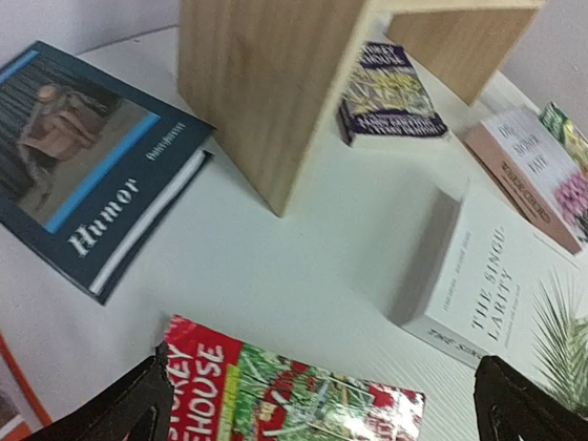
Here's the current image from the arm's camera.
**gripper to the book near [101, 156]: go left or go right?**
left

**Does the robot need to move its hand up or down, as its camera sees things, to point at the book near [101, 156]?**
up

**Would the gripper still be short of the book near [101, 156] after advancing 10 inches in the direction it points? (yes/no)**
no

